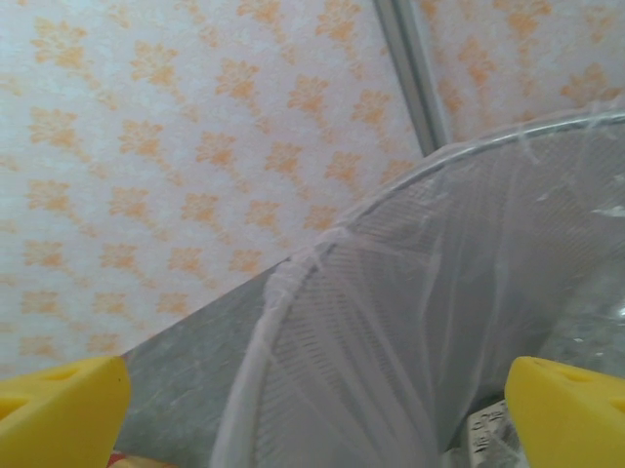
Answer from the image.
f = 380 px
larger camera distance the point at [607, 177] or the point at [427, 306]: the point at [427, 306]
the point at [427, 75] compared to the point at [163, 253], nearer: the point at [427, 75]
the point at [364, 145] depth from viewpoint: 57.1 cm
